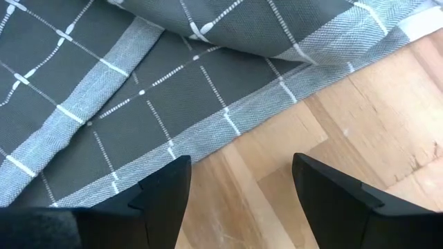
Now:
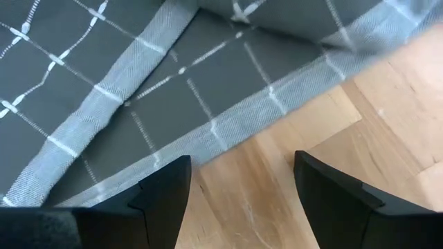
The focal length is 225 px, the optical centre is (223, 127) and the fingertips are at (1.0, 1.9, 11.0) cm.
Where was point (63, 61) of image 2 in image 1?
[28, 80]
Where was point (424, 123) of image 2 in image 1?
[387, 143]
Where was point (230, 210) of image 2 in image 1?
[200, 230]
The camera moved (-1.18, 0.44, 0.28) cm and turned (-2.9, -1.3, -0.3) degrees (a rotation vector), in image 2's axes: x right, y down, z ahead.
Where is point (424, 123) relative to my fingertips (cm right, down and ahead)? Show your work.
In image 1: (387, 143)
Lens distortion: small
Corrected for the turn = (387, 143) rotated by (2.9, 1.3, 0.3) degrees = (394, 133)
Parallax in x = 394 - 424 = -30 px
Pixels from centre = 394 - 223 = 171 px
Depth = (focal length * move right - pixels from centre * move ahead) / parallax = (225 * (-1.18) - 171 * 0.28) / (-30) = (-265.5 - 47.88) / (-30) = -313.38 / (-30) = 10.4 cm
Right of the camera = (x - centre x) * depth / focal length = (424 - 223) * 10.4 / 225 = 9.3 cm
Down from the camera = (y - centre y) * depth / focal length = (123 - 127) * 10.4 / 225 = -0.2 cm
Offset = (right, down, depth) - fingertips = (9.3, -0.2, 10.4) - (1.0, 1.9, 11.0) = (8.3, -2.1, -0.6) cm
If I closed now, would that point be between the fingertips? no
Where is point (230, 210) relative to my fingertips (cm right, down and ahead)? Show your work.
In image 1: (200, 230)
Lens distortion: small
Corrected for the turn = (200, 230) rotated by (2.9, 1.3, 0.3) degrees = (205, 216)
Parallax in x = 205 - 230 = -25 px
Pixels from centre = 205 - 223 = -18 px
Depth = (focal length * move right - pixels from centre * move ahead) / parallax = (225 * (-1.18) - (-18) * 0.28) / (-25) = (-265.5 - (-5.04)) / (-25) = -260.46 / (-25) = 10.4 cm
Right of the camera = (x - centre x) * depth / focal length = (230 - 223) * 10.4 / 225 = 0.3 cm
Down from the camera = (y - centre y) * depth / focal length = (210 - 127) * 10.4 / 225 = 3.8 cm
Offset = (right, down, depth) - fingertips = (0.3, 3.8, 10.4) - (1.0, 1.9, 11.0) = (-0.7, 1.9, -0.6) cm
If I closed now, would that point be between the fingertips? maybe
